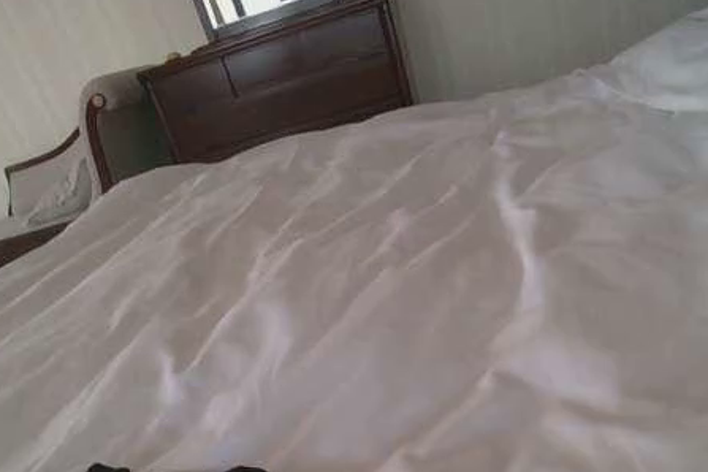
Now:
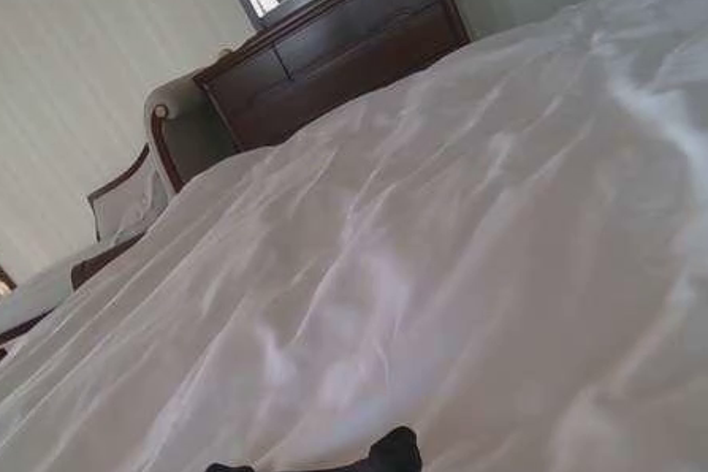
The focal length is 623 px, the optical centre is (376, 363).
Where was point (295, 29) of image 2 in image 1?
[247, 48]
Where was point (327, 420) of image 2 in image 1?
[203, 443]
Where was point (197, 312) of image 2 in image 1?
[105, 325]
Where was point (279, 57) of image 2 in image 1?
[227, 72]
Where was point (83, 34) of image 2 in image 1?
[27, 4]
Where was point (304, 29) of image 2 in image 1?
[256, 50]
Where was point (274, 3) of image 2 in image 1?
[233, 18]
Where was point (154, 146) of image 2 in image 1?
[86, 133]
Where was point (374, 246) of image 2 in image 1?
[272, 296]
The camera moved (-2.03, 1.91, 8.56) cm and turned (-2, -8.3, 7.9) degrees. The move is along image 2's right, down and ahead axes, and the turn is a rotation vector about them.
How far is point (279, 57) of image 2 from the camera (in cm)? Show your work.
Match in image 1: (227, 72)
Lens distortion: small
With the camera's turn undone = (227, 72) rotated by (2, 8.3, -7.9) degrees = (279, 71)
Parallax in y = 71 − 57 = 14 px
Pixels from centre = 71 − 363 = -292 px
Depth = (focal length × move down − pixels from centre × move ahead) / parallax = (623 × 1.91 − (-292) × 8.56) / 14 = (1189.93 − (-2499.52)) / 14 = 3689.45 / 14 = 263.5 cm
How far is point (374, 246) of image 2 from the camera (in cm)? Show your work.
Match in image 1: (272, 296)
Lens distortion: small
With the camera's turn undone = (272, 296) rotated by (2, 8.3, -7.9) degrees = (353, 284)
Parallax in y = 284 − 246 = 38 px
Pixels from centre = 284 − 363 = -79 px
Depth = (focal length × move down − pixels from centre × move ahead) / parallax = (623 × 1.91 − (-79) × 8.56) / 38 = (1189.93 − (-676.24)) / 38 = 1866.17 / 38 = 49.1 cm
